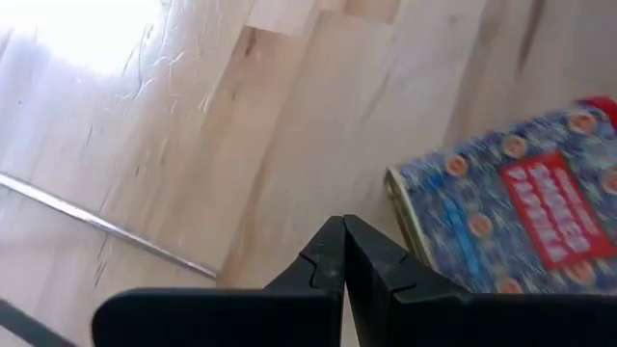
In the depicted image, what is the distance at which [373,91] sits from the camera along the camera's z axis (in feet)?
0.558

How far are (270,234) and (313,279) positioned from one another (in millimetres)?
106

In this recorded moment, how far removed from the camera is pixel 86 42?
212 mm

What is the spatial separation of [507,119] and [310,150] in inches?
3.97

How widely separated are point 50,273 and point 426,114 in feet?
0.779

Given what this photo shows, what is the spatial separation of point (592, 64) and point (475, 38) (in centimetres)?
5.6

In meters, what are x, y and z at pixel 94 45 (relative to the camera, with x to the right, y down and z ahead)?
(-0.147, -0.089, 0.210)

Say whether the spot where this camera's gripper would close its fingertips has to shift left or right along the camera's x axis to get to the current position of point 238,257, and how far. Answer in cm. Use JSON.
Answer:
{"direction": "left", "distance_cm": 4.9}

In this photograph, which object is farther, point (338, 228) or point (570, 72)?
point (570, 72)

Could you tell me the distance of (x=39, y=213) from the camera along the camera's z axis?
0.196m

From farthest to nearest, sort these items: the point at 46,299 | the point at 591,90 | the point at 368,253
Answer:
the point at 46,299, the point at 591,90, the point at 368,253

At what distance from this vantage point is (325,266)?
69 millimetres

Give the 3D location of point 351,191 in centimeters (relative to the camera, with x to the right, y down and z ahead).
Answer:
(2.1, 0.8, 16.3)

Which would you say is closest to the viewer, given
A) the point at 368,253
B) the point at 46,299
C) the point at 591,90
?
the point at 368,253

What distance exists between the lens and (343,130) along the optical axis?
16.9 cm

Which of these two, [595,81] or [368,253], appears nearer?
[368,253]

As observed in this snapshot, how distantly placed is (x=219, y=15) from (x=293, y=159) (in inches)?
4.22

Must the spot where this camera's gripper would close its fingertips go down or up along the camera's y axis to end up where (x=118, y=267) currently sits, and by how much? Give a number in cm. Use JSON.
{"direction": "down", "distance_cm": 3.4}

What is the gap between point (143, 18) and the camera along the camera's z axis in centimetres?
20.7

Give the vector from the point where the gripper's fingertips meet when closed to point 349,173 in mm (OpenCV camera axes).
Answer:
(10, -20, 55)

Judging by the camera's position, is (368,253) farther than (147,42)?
No

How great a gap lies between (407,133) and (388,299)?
118 millimetres

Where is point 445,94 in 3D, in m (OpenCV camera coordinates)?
(0.071, -0.043, 0.163)

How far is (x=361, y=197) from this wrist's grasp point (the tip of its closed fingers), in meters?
0.055

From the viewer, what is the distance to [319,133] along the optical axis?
171 mm

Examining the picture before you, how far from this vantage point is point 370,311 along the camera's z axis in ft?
0.241

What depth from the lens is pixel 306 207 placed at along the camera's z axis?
0.544ft
